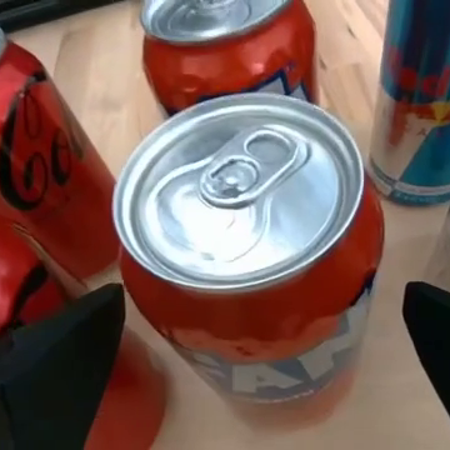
From the wrist camera's point of view, how high or low is the orange can relative to the gripper's aim? Give it in centimetres. Format: JSON Positive means down.
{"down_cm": -2.3}
How far to the side of the end effector does the orange can lie? Give it in centimetres. Format: JSON Use signs: + is left.
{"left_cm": 0.7}
